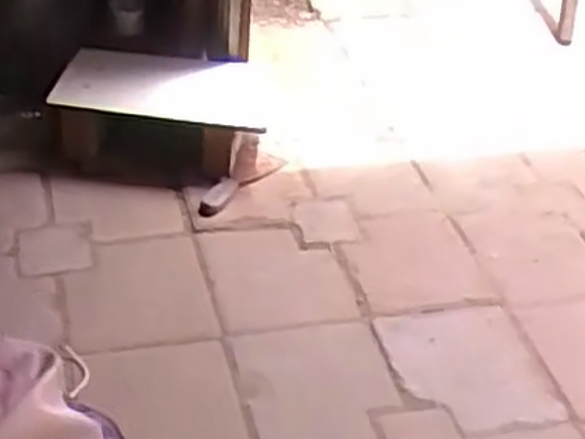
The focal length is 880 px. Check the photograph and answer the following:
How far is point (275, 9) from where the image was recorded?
1884 millimetres

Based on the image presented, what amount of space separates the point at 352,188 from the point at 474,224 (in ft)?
0.687

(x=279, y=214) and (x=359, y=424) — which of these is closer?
(x=359, y=424)

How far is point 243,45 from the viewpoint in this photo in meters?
1.450

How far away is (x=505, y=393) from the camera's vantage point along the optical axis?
1.159 meters

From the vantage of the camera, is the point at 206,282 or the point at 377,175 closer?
the point at 206,282

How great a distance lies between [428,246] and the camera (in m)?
1.342

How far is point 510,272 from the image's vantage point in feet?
4.378

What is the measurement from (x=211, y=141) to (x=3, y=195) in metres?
0.343

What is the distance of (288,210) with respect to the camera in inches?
53.97

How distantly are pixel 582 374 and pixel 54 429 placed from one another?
100.6cm

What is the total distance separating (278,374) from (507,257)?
44.9 cm

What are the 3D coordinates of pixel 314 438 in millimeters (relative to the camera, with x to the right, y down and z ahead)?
(26, 259, 1051)

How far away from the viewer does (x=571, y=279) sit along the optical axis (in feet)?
4.454

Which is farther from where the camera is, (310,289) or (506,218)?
(506,218)

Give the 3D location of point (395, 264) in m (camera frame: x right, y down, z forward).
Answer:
(0.152, 0.067, 1.319)

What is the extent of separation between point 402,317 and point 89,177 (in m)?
0.539

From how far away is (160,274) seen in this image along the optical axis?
1.250 metres

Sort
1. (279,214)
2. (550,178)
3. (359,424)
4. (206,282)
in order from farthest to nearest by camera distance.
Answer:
(550,178)
(279,214)
(206,282)
(359,424)

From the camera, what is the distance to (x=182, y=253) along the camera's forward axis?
4.216ft

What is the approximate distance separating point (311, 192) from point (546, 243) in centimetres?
38.6

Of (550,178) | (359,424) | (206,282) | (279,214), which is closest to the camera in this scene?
(359,424)

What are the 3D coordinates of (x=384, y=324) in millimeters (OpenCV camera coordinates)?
(127, 146, 1244)
